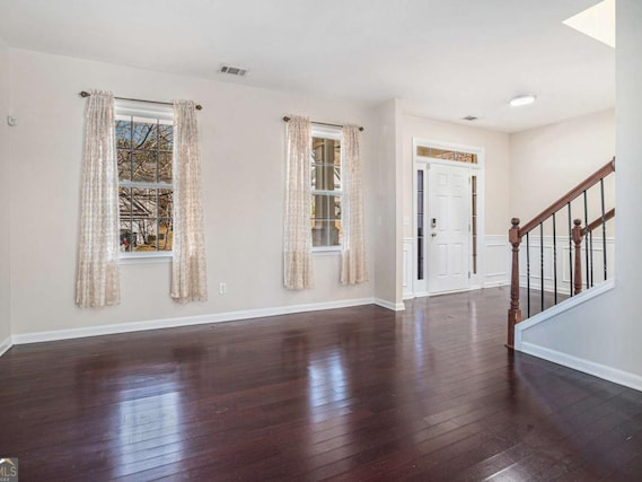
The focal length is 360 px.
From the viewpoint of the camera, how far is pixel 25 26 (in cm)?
292

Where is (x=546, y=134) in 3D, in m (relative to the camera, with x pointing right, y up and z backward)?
(3.76, 1.77, -6.18)

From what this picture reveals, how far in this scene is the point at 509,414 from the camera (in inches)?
85.4

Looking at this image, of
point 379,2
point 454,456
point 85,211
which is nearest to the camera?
point 454,456

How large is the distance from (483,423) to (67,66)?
4.61 meters

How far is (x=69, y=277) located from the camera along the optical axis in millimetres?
3501

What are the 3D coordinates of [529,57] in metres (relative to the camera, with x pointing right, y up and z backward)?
(2.06, 1.82, -3.65)

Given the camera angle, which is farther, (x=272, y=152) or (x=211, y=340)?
(x=272, y=152)

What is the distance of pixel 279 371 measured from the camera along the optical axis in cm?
277

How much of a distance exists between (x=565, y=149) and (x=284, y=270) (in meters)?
4.94

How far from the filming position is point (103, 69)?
3.61 meters

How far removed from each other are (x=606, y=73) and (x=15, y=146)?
6.15 meters

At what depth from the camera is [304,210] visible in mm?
4596

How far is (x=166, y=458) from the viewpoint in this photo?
1.70 metres

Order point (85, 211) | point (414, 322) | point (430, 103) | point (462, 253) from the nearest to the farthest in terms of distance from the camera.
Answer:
point (85, 211), point (414, 322), point (430, 103), point (462, 253)

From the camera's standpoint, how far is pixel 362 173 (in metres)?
5.08

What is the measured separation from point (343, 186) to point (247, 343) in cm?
250

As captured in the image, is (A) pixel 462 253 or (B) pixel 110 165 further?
(A) pixel 462 253

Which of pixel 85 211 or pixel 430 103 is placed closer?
pixel 85 211

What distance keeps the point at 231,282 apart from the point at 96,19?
2796mm

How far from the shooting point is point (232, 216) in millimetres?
4250

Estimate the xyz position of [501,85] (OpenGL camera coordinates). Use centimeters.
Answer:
(215, 186, -439)

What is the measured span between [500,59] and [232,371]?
3.88m
